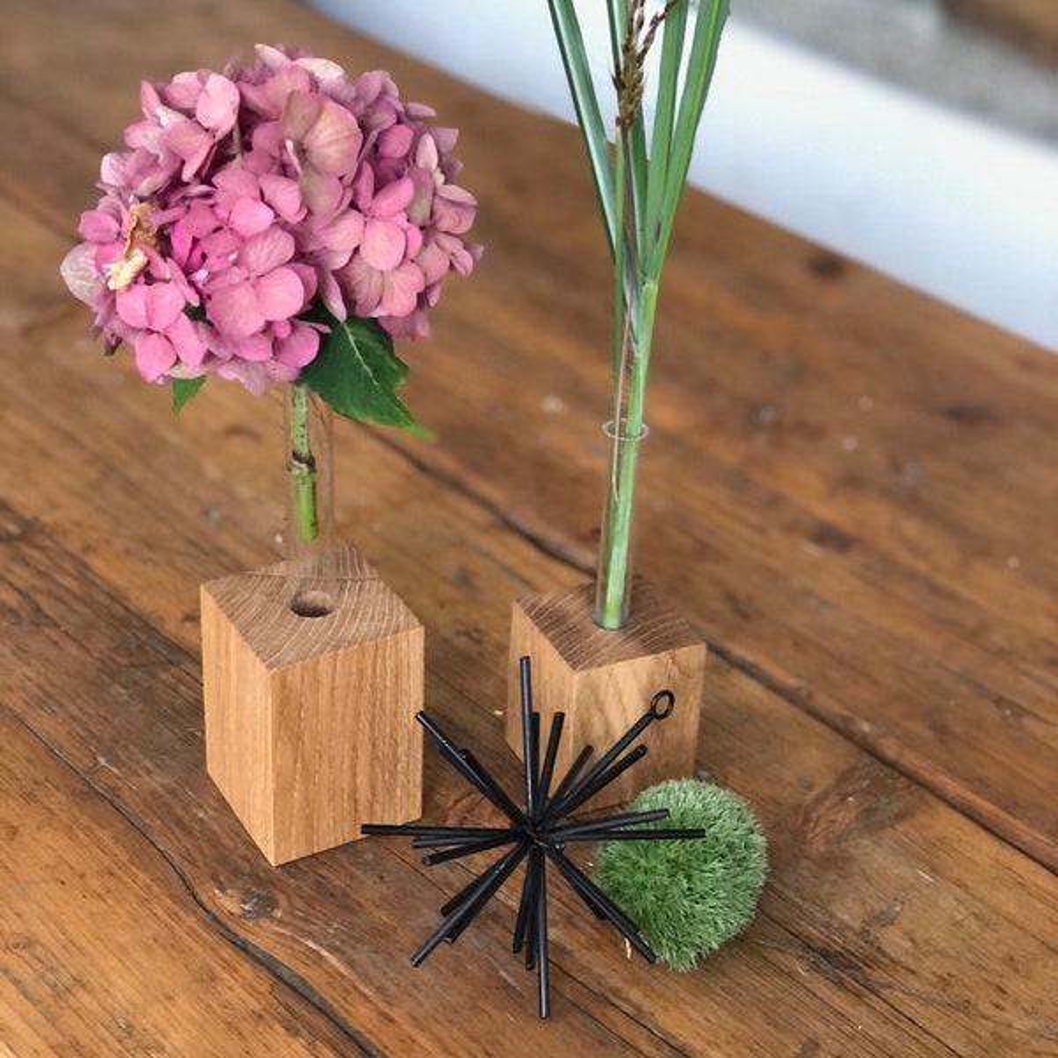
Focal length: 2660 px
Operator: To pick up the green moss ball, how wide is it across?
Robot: 0.053 metres.
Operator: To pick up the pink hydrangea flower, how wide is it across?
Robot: 0.125 metres.
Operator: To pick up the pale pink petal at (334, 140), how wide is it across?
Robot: 0.022 metres.
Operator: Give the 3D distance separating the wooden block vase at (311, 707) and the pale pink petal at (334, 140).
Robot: 0.192 metres.
